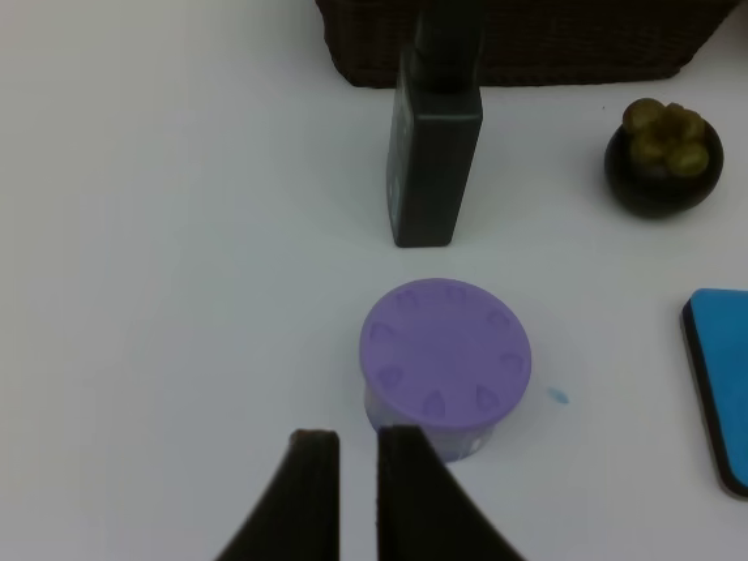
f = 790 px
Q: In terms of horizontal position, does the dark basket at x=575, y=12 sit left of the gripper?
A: Nope
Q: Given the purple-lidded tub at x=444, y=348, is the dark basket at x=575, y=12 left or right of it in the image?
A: Right
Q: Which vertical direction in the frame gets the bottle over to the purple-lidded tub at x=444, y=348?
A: Down
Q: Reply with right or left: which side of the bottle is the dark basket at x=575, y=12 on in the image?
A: Right
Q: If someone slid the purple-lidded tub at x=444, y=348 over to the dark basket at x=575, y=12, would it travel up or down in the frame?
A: Up
